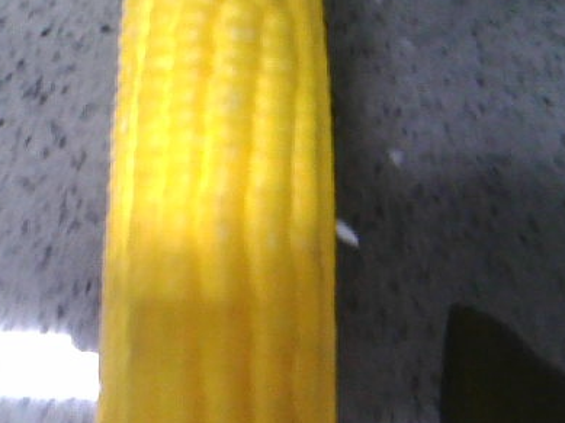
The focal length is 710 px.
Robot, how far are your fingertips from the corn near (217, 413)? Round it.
2 centimeters
